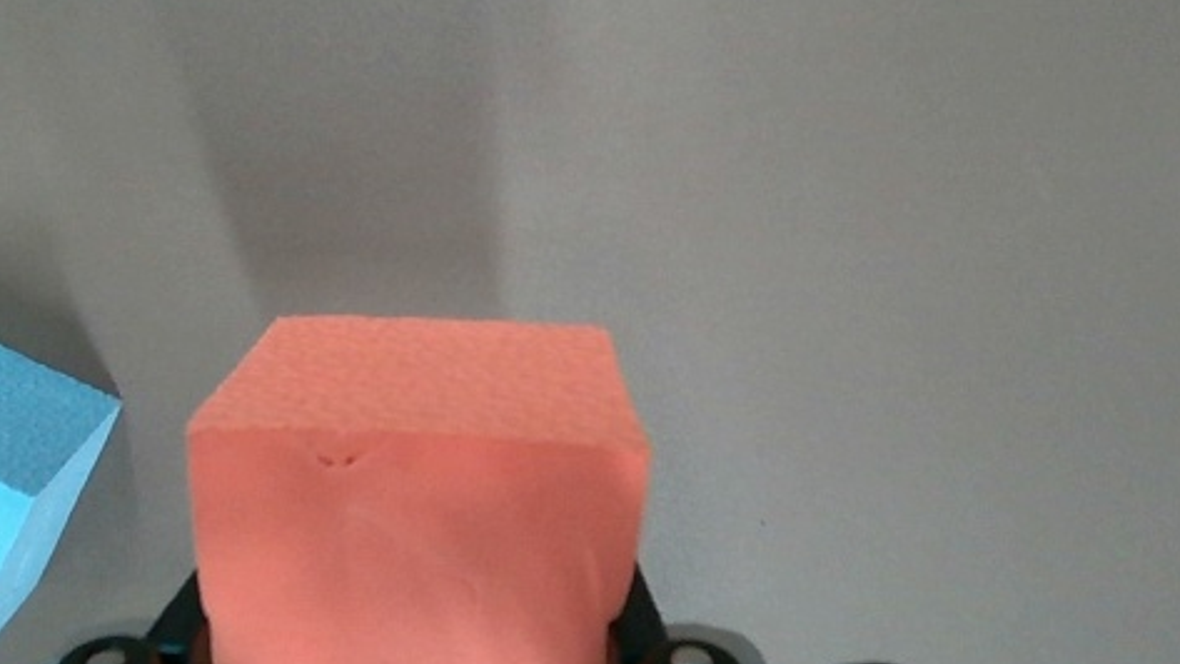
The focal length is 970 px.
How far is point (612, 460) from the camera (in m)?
0.122
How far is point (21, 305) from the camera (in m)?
0.255
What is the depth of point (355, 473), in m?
0.121
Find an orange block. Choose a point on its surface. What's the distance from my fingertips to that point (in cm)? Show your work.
Where the fingertips would meet: at (423, 608), depth ≈ 16.4 cm
Orange block: at (417, 488), depth ≈ 12.2 cm
Ahead = object depth - fingertip depth = 12.2 - 16.4 = -4.2 cm
Right of the fingertips ≈ 0.2 cm
Down from the fingertips ≈ -3.1 cm
Straight-line distance = √(ahead² + right² + down²) = √((-4.2)² + 0.2² + (-3.1)²) = 5.2 cm
